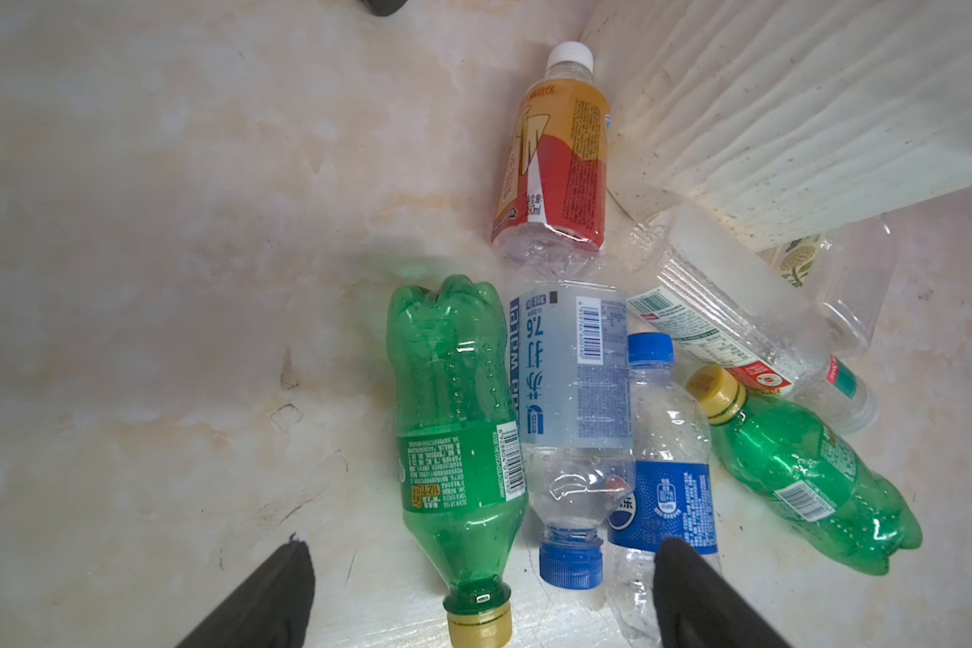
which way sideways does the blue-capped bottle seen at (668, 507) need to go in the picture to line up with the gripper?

left

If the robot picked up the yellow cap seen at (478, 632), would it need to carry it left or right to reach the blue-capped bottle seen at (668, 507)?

right

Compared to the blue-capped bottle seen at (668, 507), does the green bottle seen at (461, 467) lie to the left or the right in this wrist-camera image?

left

